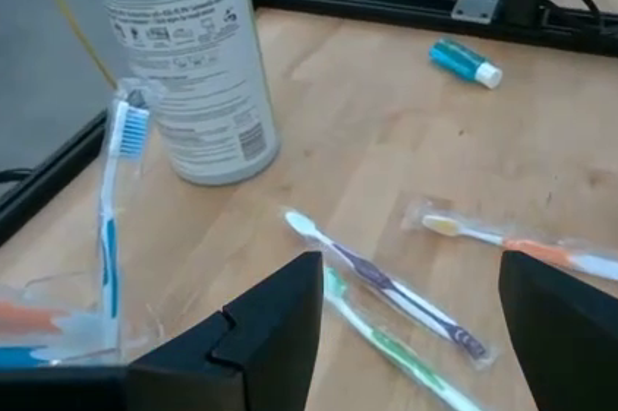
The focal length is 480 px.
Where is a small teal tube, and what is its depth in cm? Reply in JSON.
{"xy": [463, 60], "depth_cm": 53.0}
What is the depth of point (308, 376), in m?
0.093
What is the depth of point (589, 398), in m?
0.071
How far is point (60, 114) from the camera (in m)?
1.921
